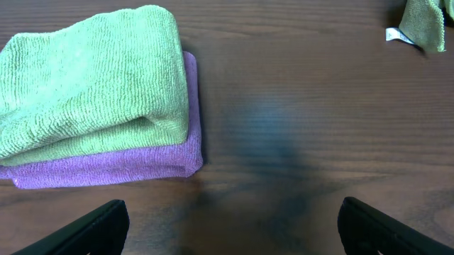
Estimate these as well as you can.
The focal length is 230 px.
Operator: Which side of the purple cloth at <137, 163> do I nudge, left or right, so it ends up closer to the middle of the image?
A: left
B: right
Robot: A
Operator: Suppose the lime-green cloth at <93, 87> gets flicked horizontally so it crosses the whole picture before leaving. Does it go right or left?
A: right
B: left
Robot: A
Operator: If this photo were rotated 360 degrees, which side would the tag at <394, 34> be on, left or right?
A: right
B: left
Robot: A
